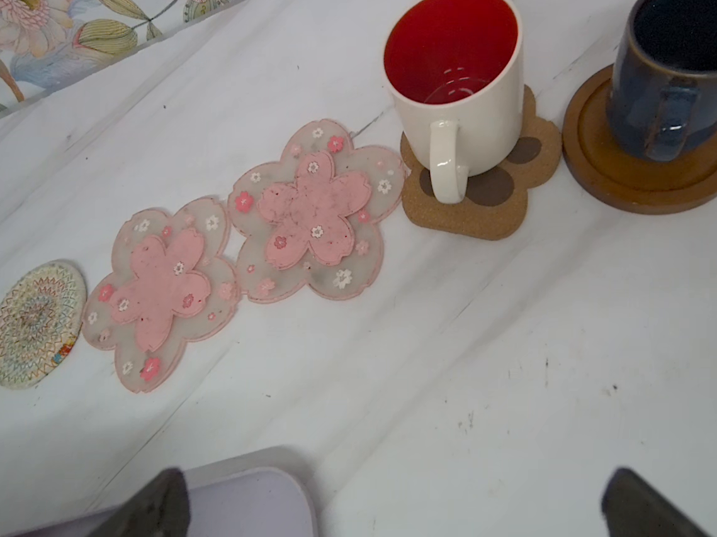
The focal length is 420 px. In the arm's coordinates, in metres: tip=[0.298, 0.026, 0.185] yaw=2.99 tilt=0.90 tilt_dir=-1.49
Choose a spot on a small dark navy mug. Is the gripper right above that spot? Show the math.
Small dark navy mug: at (703, 25)
Going straight down, the gripper lands at: (469, 460)
Gap right in the picture ≈ 0.149 m
Gap up in the picture ≈ 0.202 m
Picture right, in the arm's axes = (cos(yaw), sin(yaw)) = (cos(2.99), sin(2.99)) = (-0.989, 0.151)
Picture up, in the arm's axes = (-sin(yaw), cos(yaw)) = (-0.151, -0.989)
Move = gap right × picture right + gap up × picture up = 0.149 × (-0.989, 0.151) + 0.202 × (-0.151, -0.989) = (-0.178, -0.177) m
New position = tip + move = (0.298, 0.026) + (-0.178, -0.177) = (0.120, -0.151) m
Length of the move = √((-0.178)² + (-0.177)²) = 0.251 m
Lined up (within 0.02 m)? 0.251 ≥ 0.02, so no
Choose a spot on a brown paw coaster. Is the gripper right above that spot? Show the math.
Brown paw coaster: at (489, 214)
Going straight down, the gripper lands at: (469, 460)
Gap right in the picture ≈ 0.025 m
Gap up in the picture ≈ 0.145 m
Picture right, in the arm's axes = (cos(yaw), sin(yaw)) = (cos(2.99), sin(2.99)) = (-0.989, 0.151)
Picture up, in the arm's axes = (-sin(yaw), cos(yaw)) = (-0.151, -0.989)
Move = gap right × picture right + gap up × picture up = 0.025 × (-0.989, 0.151) + 0.145 × (-0.151, -0.989) = (-0.047, -0.140) m
New position = tip + move = (0.298, 0.026) + (-0.047, -0.140) = (0.251, -0.114) m
Length of the move = √((-0.047)² + (-0.140)²) = 0.148 m
Lined up (within 0.02 m)? 0.148 ≥ 0.02, so no
